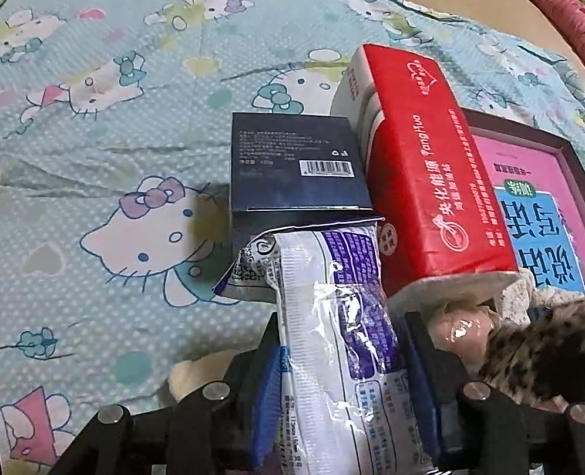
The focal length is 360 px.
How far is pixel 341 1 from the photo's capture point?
386 millimetres

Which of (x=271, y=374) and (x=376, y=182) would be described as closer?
(x=271, y=374)

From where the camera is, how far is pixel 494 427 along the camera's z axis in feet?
0.19

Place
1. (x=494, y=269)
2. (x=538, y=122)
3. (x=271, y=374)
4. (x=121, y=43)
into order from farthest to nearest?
(x=538, y=122), (x=121, y=43), (x=494, y=269), (x=271, y=374)

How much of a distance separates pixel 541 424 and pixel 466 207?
0.13 m

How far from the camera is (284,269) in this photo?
0.12m

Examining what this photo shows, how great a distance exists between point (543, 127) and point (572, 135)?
5.9 cm

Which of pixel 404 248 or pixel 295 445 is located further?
pixel 404 248

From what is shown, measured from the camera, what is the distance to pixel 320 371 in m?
0.10

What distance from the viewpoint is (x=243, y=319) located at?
0.21 metres

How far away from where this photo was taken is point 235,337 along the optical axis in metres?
0.21

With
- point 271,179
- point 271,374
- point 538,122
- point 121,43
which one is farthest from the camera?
point 538,122

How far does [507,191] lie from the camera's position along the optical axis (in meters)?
0.30

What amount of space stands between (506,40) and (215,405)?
25.99 inches

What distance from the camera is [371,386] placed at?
100 mm

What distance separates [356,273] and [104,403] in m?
0.16

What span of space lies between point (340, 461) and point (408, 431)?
0.02 m

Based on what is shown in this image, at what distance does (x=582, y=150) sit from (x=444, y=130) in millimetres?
352

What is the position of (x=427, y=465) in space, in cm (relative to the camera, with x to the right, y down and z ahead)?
(3.9, 7.2, 9.1)

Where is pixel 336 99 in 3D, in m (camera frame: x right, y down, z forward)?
(0.031, -0.105, 0.260)

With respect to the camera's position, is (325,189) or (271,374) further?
(325,189)

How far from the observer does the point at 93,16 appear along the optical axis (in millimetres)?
289

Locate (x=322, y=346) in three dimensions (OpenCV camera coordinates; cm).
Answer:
(0.8, 3.3, 10.5)
